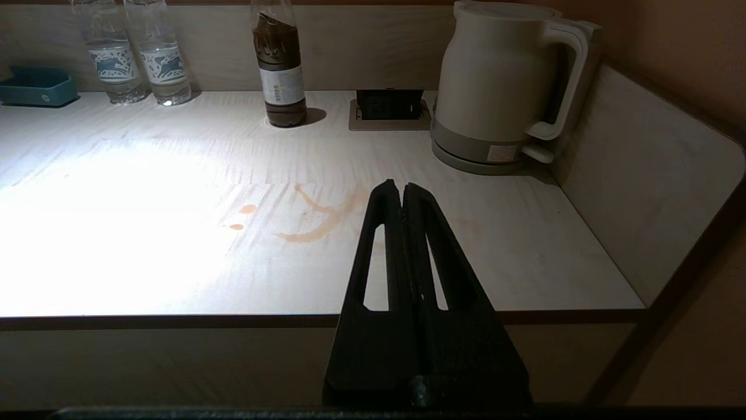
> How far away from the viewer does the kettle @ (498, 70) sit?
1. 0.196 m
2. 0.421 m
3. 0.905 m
2
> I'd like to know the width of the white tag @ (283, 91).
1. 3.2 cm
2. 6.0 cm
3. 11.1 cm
2
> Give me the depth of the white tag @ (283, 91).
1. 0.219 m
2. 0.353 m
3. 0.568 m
3
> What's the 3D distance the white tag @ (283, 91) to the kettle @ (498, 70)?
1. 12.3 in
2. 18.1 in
1
